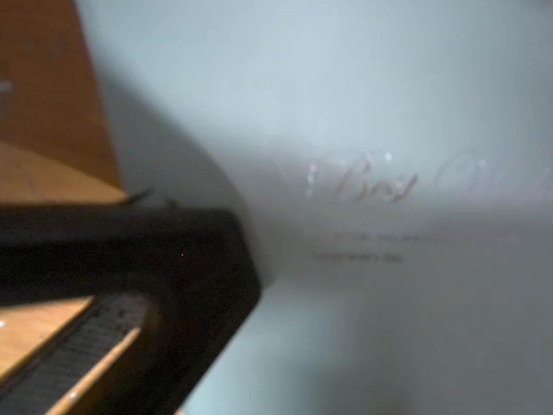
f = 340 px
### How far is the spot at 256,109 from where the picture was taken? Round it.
5 cm from the camera.

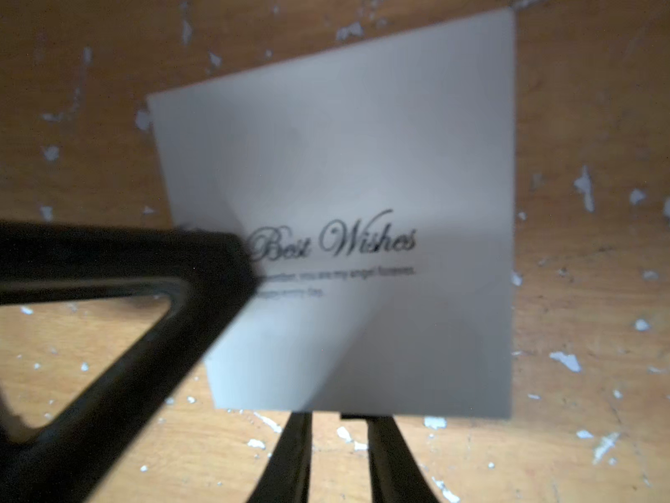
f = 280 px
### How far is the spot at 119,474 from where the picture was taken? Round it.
15 cm from the camera.

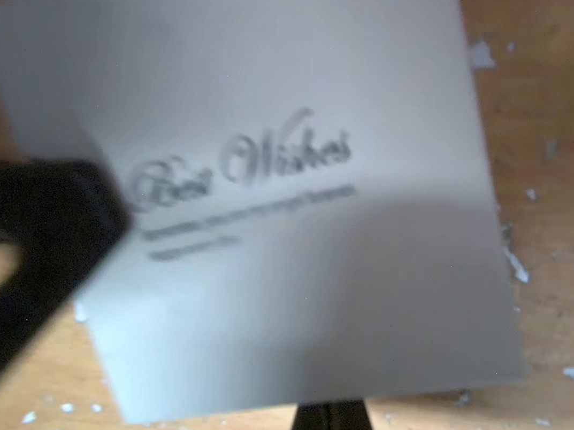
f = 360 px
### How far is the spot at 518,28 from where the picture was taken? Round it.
7 cm from the camera.

